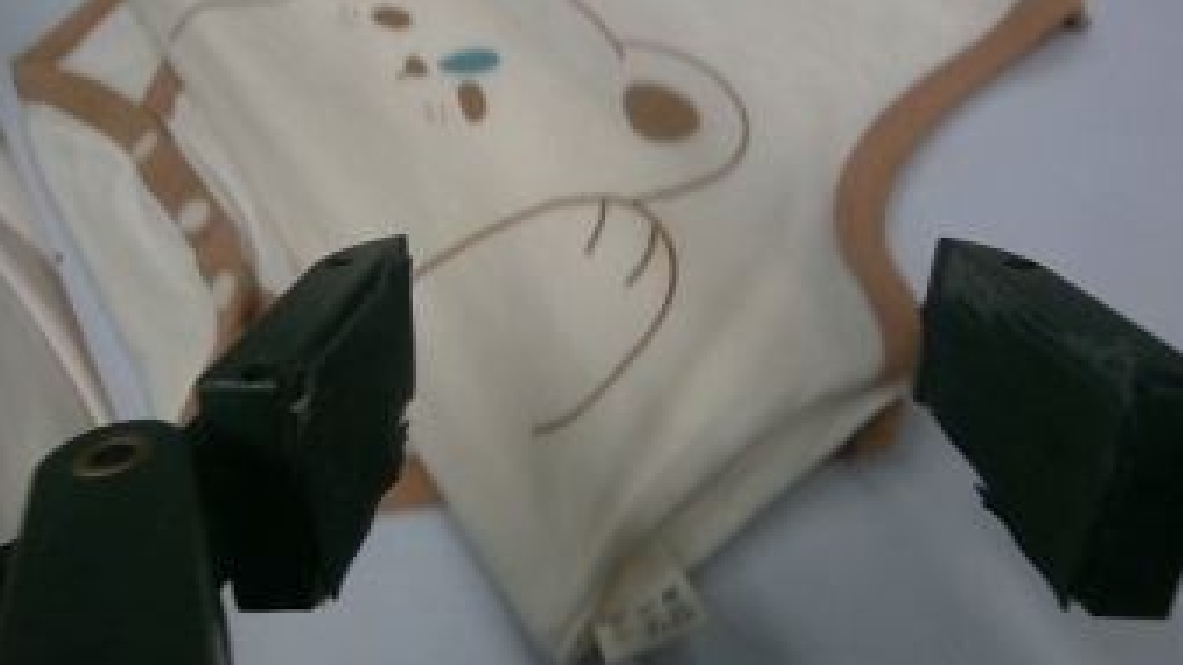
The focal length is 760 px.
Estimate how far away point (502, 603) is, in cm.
14.7
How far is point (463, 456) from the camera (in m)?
0.161
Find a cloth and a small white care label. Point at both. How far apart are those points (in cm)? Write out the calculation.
Cloth: pixel (582, 54), depth ≈ 21.6 cm
Small white care label: pixel (656, 610), depth ≈ 14.3 cm
Offset across the image ≈ 12.4 cm
Depth offset = 21.6 - 14.3 = 7.3 cm
Straight-line distance = √(offset across the image² + depth offset²) = √(12.4² + 7.3²) = 14.4 cm
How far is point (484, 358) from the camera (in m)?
0.172
